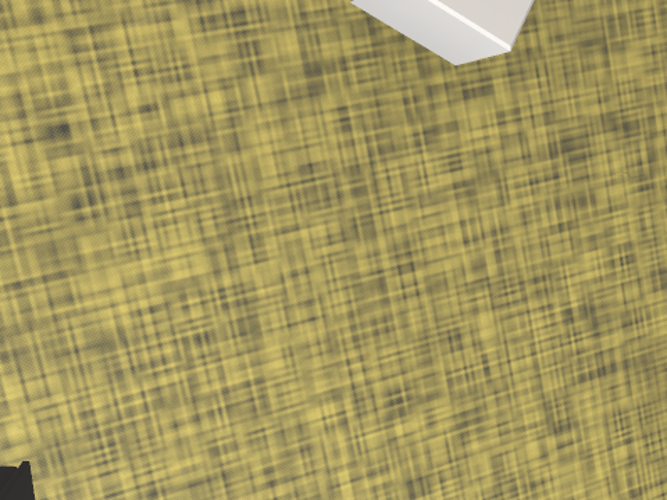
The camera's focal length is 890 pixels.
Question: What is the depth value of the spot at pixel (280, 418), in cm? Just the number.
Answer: 24.5

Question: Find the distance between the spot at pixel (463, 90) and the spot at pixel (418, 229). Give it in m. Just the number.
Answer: 0.041

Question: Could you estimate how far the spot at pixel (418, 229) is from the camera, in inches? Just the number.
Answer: 9.9

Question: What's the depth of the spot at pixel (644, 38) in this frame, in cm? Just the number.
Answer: 26.6

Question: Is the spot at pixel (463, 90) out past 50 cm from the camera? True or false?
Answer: false

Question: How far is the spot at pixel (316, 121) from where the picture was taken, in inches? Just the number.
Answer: 9.4

